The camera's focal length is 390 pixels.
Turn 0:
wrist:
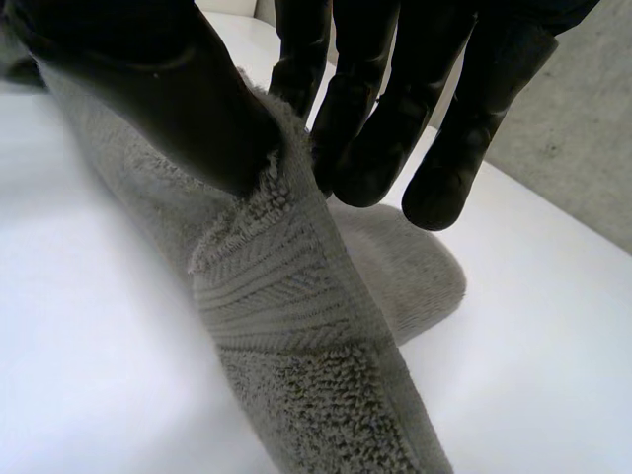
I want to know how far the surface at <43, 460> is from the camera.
around 0.183 metres
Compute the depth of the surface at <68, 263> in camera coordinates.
around 0.262 metres
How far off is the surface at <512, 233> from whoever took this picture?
around 0.531 metres
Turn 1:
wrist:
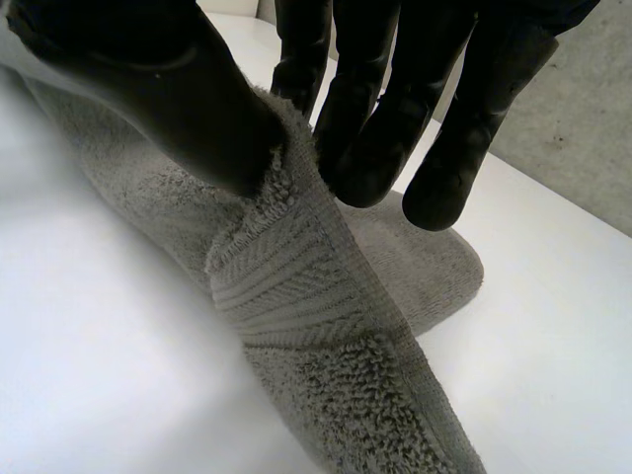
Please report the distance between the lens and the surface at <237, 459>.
around 0.199 metres
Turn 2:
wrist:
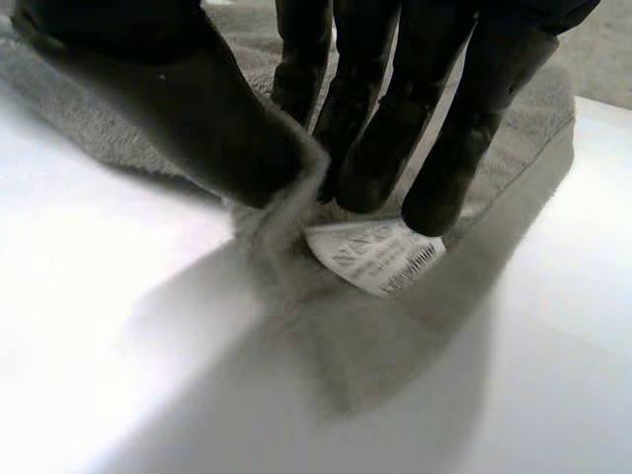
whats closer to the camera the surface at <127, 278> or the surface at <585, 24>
the surface at <127, 278>
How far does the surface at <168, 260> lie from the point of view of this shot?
around 0.192 metres
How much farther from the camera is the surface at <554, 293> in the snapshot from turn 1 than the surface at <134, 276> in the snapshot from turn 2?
0.235 metres
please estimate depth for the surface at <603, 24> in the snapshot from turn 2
around 0.492 metres
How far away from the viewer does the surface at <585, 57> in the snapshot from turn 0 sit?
around 0.583 metres
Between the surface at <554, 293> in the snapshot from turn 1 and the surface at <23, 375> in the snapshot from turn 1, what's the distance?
around 0.467 metres
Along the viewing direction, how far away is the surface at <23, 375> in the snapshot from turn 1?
around 0.200 metres
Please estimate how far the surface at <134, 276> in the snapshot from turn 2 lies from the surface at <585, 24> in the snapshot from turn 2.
around 0.616 metres
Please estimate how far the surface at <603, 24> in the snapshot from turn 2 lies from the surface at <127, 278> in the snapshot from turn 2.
around 0.623 metres
